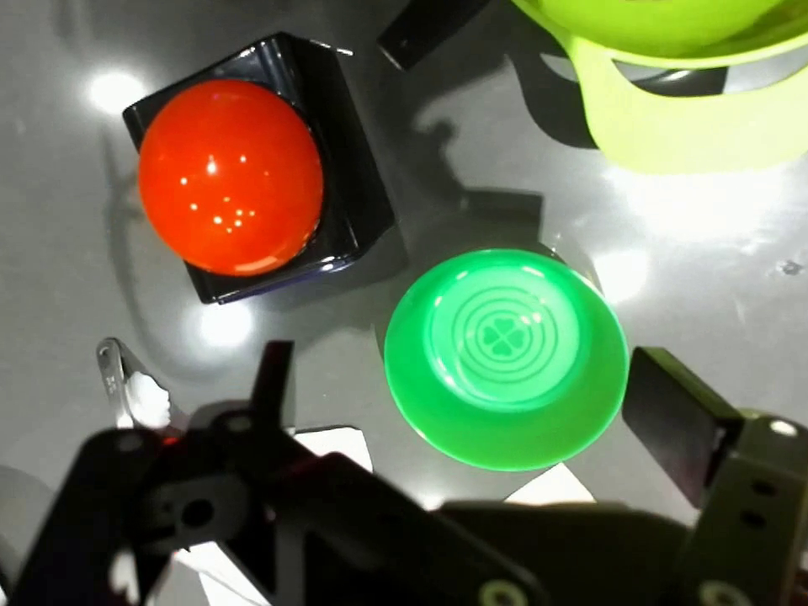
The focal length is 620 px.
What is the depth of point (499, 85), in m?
0.320
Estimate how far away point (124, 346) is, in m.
0.433
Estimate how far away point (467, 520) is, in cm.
9.2
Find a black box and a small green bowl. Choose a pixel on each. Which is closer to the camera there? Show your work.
Black box: at (287, 64), depth: about 27.3 cm
Small green bowl: at (504, 348), depth: about 35.1 cm
Compare the depths: 27.3 < 35.1
Closer: black box
